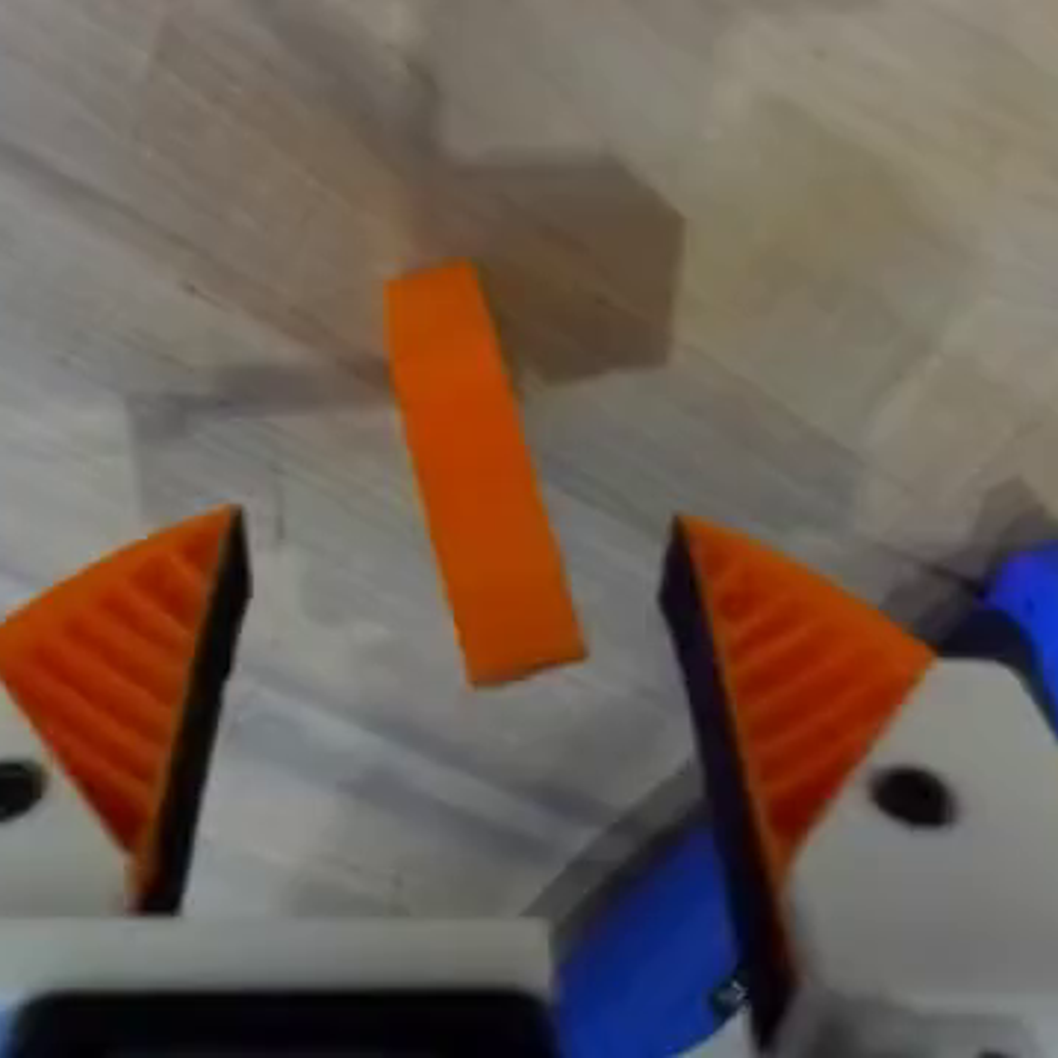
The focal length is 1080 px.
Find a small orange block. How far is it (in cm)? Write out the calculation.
Position in the image: (493, 537)
Endpoints: (420, 488), (528, 459)
Size in the image = sqrt((528 - 420)^2 + (488 - 459)^2) = 112 px
True size: about 1.9 cm
Depth = focal length * true size / size in the image = 1080 * 1.9 / 112 = 18.3 cm
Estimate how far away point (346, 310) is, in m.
0.231
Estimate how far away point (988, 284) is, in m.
0.240
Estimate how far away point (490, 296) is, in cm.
23.2
